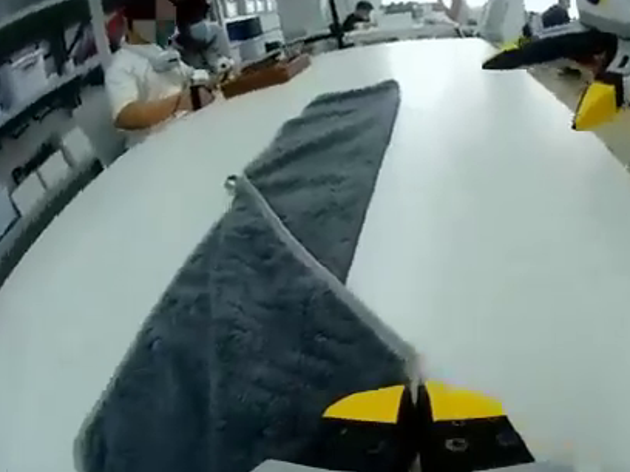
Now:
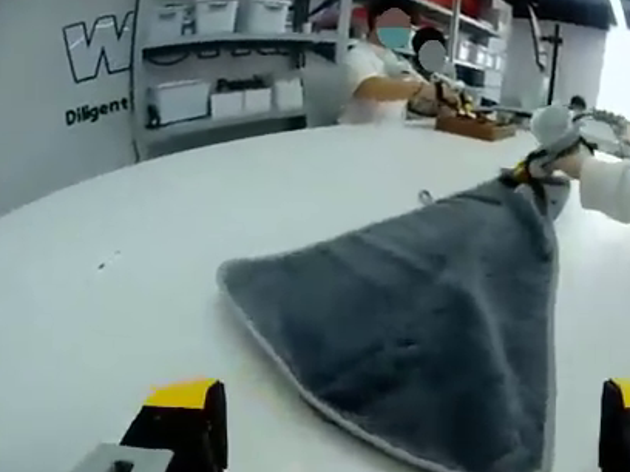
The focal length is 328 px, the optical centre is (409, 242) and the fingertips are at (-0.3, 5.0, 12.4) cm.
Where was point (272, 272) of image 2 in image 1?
[115, 415]
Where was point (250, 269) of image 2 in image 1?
[96, 429]
